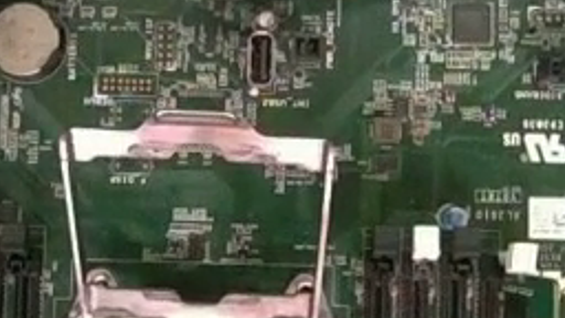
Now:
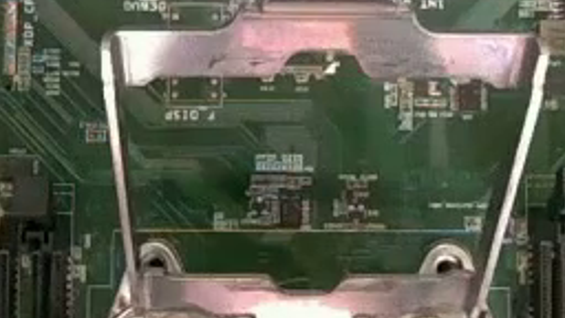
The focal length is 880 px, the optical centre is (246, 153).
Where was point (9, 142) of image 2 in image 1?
[2, 195]
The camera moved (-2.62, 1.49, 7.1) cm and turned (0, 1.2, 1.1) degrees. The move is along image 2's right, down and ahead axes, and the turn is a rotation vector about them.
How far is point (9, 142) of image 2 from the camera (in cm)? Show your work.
Match in image 1: (2, 195)
Lens distortion: small
Without the rotation = (2, 195) rotated by (0, -1.2, -1.1) degrees = (-17, 200)
Shift in y = 200 − 142 = 58 px
Pixels from centre = 200 − 153 = 47 px
Depth = (focal length × move down − pixels from centre × move ahead) ÷ shift = (880 × 1.49 − 47 × 7.1) ÷ 58 = (1311.2 − 333.7) ÷ 58 = 977.5 ÷ 58 = 16.9 cm
